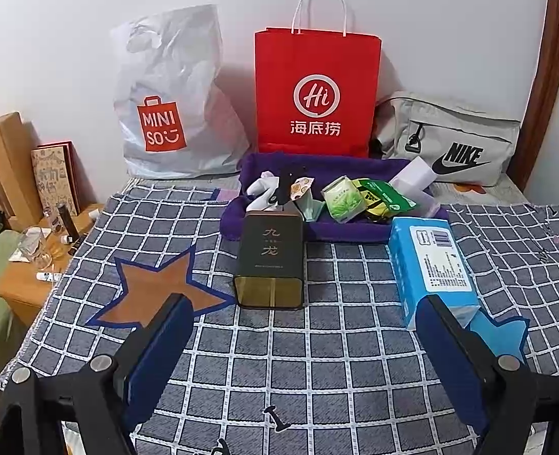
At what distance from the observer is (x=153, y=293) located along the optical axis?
0.391 metres

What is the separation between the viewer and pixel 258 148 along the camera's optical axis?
634 millimetres

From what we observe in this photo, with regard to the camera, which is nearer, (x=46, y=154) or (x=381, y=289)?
(x=381, y=289)

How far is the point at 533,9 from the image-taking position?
0.442 m

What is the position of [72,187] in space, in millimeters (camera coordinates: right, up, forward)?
(-604, 107, 769)

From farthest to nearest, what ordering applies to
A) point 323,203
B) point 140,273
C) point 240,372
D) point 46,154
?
point 46,154 → point 323,203 → point 140,273 → point 240,372

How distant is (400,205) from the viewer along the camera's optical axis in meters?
0.473

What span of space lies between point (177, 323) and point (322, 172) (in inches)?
21.19

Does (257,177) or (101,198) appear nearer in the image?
(257,177)

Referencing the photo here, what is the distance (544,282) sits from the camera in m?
0.382

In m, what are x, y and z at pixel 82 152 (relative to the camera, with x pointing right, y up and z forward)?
(-0.567, 0.204, 0.751)

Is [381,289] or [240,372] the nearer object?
[240,372]

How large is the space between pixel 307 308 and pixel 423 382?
6.62 inches

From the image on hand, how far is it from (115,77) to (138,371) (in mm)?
569

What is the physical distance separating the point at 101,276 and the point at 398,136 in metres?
0.602

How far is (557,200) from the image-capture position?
578 millimetres

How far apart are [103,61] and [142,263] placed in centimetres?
52.8

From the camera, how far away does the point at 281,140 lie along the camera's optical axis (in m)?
0.609

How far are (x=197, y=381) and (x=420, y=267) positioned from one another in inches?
11.44

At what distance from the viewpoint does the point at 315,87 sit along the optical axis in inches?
20.92

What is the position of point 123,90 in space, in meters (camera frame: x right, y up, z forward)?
(-0.287, 0.240, 0.480)

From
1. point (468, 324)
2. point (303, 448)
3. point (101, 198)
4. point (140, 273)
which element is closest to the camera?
point (303, 448)

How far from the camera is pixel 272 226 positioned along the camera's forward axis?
40.8 cm
